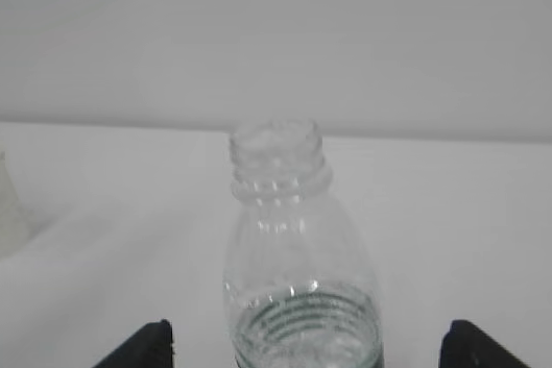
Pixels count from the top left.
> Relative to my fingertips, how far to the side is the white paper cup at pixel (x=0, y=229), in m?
Left by 0.241 m.
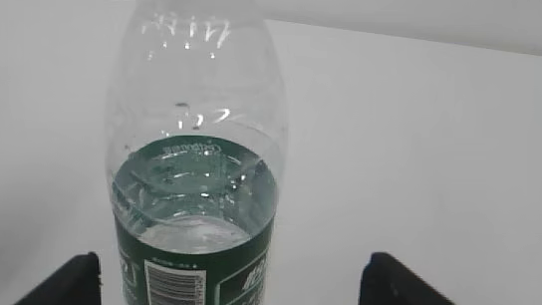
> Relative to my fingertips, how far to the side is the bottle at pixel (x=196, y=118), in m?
Left by 0.018 m.
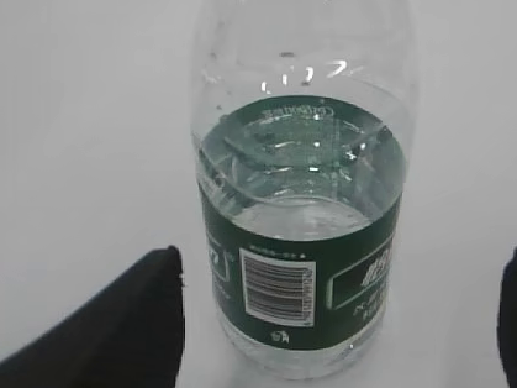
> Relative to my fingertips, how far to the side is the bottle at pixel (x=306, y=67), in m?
Left by 0.014 m.
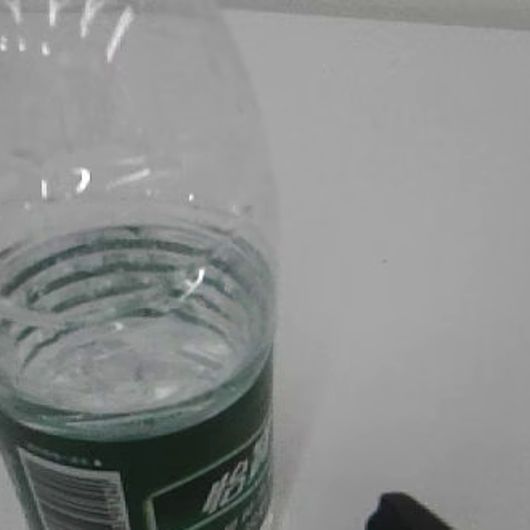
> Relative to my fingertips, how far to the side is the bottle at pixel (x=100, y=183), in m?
Left by 0.017 m.
